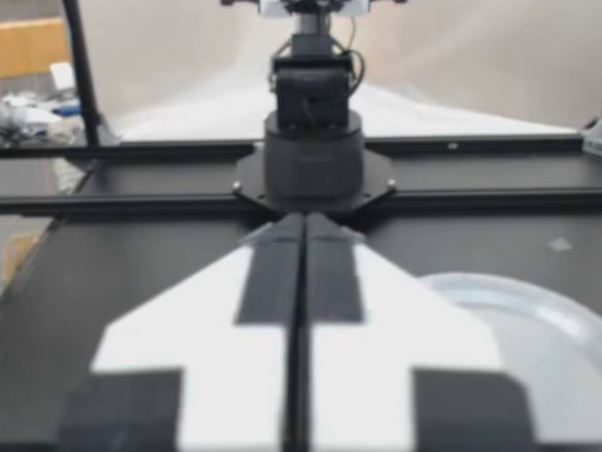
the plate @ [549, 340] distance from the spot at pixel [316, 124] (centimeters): 32.6
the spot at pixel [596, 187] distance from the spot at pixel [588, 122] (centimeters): 17.7
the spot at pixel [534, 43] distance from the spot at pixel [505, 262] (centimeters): 42.0
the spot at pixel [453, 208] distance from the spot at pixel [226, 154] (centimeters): 33.2
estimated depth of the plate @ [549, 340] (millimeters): 577
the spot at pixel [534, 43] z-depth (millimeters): 954
